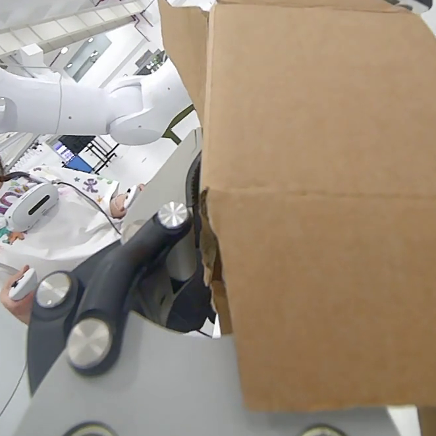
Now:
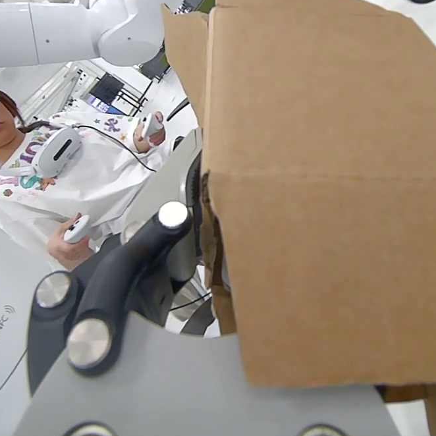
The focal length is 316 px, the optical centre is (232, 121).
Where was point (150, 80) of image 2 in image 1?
hidden
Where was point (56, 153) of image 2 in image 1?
[32, 208]
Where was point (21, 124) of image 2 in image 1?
[0, 171]
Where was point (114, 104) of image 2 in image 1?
[81, 155]
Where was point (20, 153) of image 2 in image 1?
out of view
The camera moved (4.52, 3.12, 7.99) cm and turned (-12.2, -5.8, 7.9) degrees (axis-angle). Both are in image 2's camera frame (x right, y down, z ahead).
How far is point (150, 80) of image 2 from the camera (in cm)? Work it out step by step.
In image 1: hidden, so can't triangulate
Depth ≈ 497.2 cm
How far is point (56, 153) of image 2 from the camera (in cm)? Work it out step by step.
In image 1: (32, 208)
Lens distortion: too large to triangulate
Depth ≈ 83.0 cm
